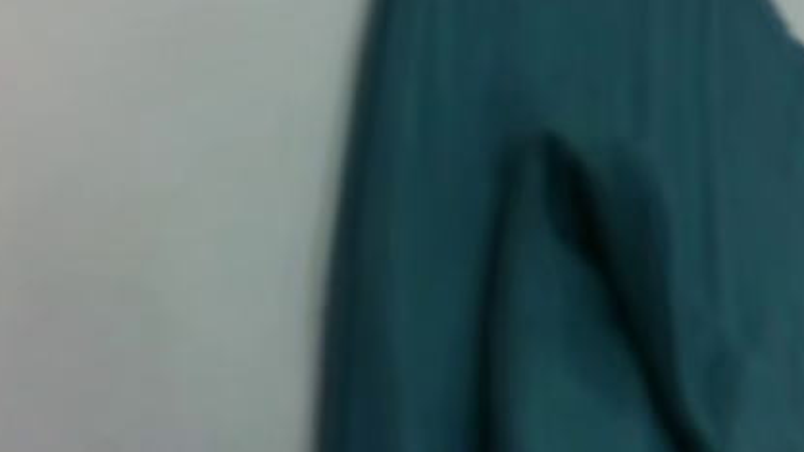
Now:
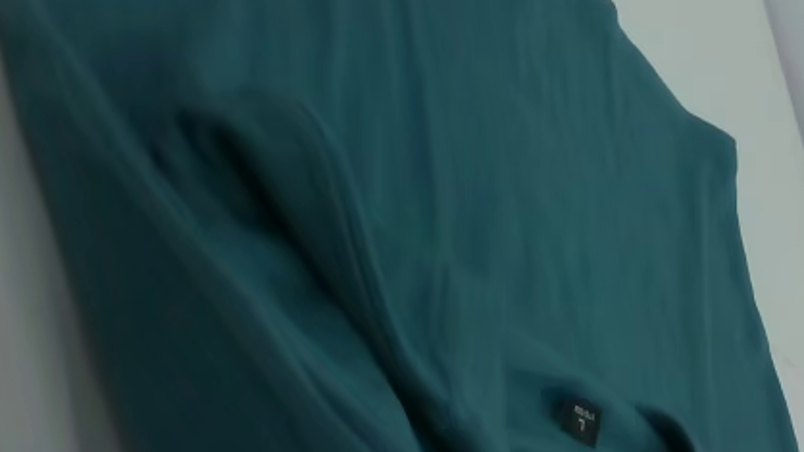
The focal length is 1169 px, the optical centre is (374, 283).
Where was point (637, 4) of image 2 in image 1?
out of view
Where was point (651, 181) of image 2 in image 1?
out of view
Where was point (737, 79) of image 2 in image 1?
out of view
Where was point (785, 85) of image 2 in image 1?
out of view
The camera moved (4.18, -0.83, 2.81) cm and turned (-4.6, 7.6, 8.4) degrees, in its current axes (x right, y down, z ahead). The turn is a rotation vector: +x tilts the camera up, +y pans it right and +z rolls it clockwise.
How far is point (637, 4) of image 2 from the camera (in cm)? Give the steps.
Match in image 1: out of view, so can't triangulate
Depth ≈ 68.0 cm
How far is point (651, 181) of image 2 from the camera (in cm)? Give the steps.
Match in image 1: out of view, so can't triangulate
Depth ≈ 57.4 cm
